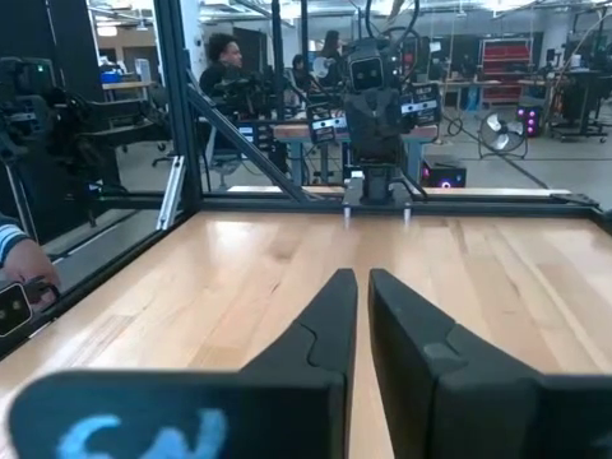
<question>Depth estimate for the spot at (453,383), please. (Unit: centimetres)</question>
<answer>5.7 cm</answer>
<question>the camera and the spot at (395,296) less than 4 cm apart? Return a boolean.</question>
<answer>false</answer>
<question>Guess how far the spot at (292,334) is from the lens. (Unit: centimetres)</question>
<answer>7.3 cm</answer>
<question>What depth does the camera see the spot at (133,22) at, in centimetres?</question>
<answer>345.9 cm</answer>
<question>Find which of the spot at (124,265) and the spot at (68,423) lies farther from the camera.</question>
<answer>the spot at (124,265)</answer>
